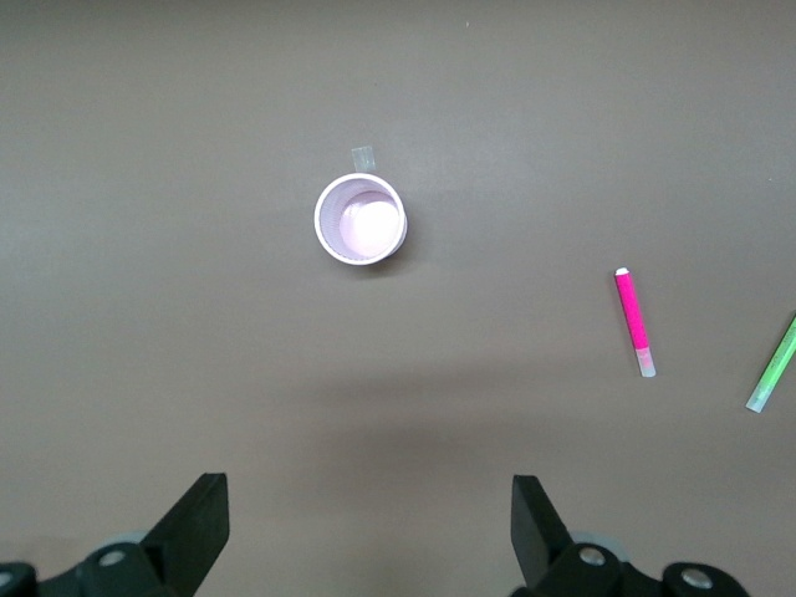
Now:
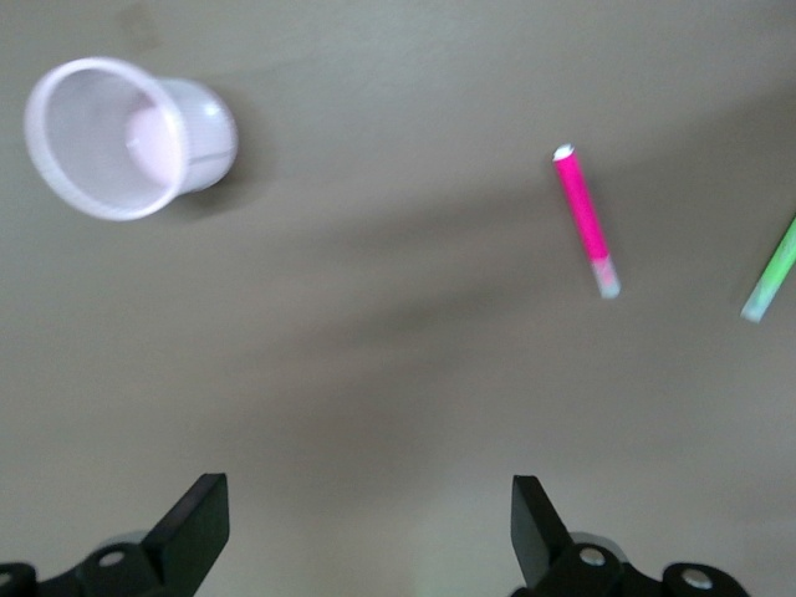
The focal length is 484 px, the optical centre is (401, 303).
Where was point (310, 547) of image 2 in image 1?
[380, 564]
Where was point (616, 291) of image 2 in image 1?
[652, 374]
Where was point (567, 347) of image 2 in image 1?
[613, 414]
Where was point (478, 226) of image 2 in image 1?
[558, 313]
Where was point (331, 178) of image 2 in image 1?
[463, 266]
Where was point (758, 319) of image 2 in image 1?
[758, 411]
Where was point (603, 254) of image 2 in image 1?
[645, 345]
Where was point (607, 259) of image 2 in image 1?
[647, 349]
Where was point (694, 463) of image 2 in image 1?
[711, 534]
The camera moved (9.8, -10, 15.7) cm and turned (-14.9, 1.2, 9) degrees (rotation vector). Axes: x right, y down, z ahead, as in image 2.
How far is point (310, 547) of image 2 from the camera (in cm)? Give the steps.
Match in image 1: (380, 564)
Lens distortion: small
With the camera's turn undone = (380, 564) rotated by (14.9, -1.2, -9) degrees = (400, 420)
Shift in y = 420 - 547 = -127 px
Pixels from centre = 420 - 303 = 117 px
Depth = (focal length × move down - pixels from centre × move ahead) / shift = (484 × (-10) - 117 × 15.7) / (-127) = (-4840 - 1836.9) / (-127) = -6676.9 / (-127) = 52.6 cm
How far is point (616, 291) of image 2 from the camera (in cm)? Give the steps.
Match in image 1: (652, 374)
Lens distortion: small
With the camera's turn undone = (652, 374) rotated by (14.9, -1.2, -9) degrees = (639, 209)
Shift in y = 209 - 291 = -82 px
Pixels from centre = 209 - 303 = -94 px
Depth = (focal length × move down - pixels from centre × move ahead) / shift = (484 × (-10) - (-94) × 15.7) / (-82) = (-4840 - (-1475.8)) / (-82) = -3364.2 / (-82) = 41.0 cm
